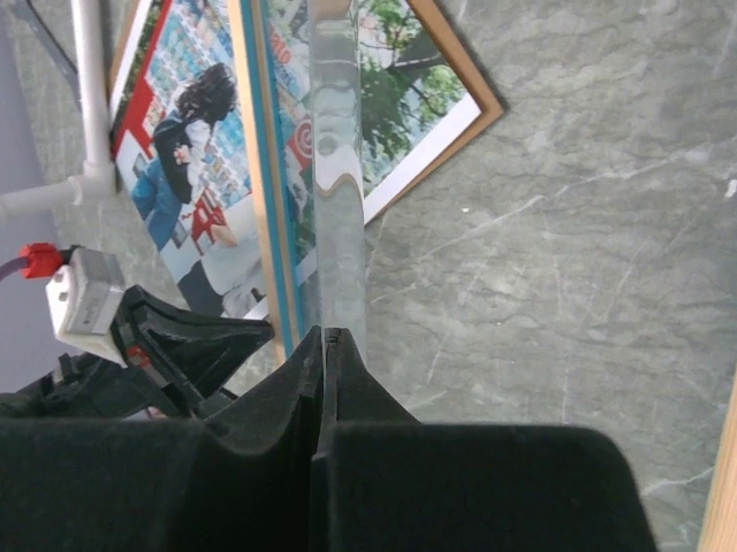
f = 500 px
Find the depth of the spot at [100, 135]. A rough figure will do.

21 inches.

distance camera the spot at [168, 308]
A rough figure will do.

15 inches.

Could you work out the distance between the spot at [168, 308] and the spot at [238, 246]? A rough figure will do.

4 inches.

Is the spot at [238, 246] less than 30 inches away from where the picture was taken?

Yes.

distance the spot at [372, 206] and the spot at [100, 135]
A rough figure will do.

15 inches.

